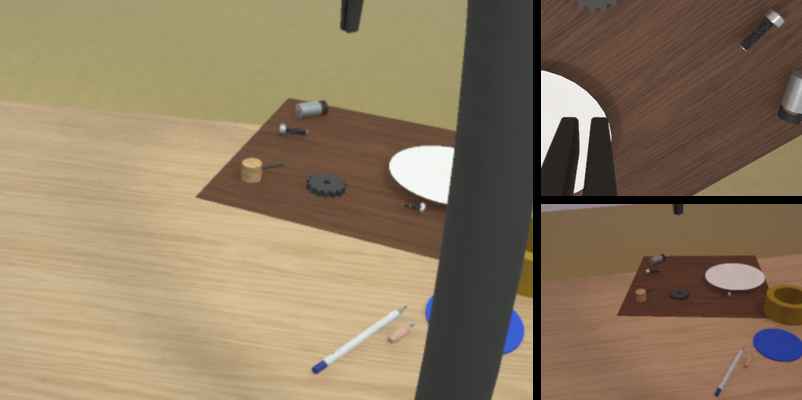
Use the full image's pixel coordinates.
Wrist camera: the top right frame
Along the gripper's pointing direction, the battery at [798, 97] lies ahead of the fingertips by 0.21 m.
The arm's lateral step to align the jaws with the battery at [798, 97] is 0.19 m right.
